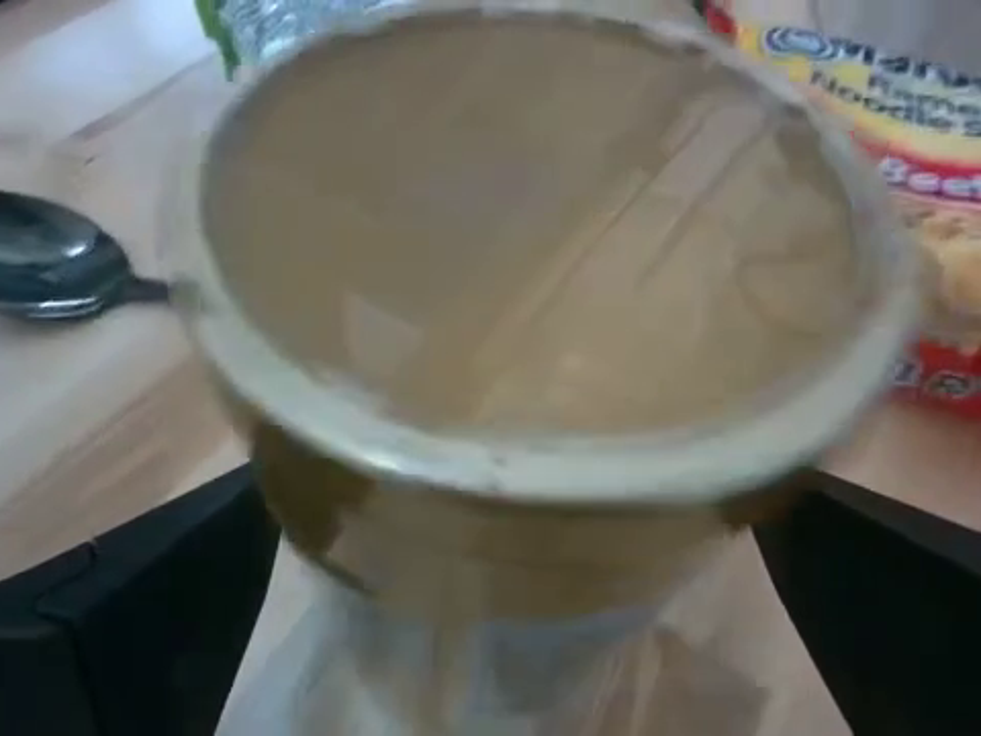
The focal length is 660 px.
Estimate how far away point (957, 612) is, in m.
0.07
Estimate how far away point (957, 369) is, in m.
0.15
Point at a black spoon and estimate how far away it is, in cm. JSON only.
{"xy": [9, 248], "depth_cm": 16.6}
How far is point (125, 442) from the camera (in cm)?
16.0
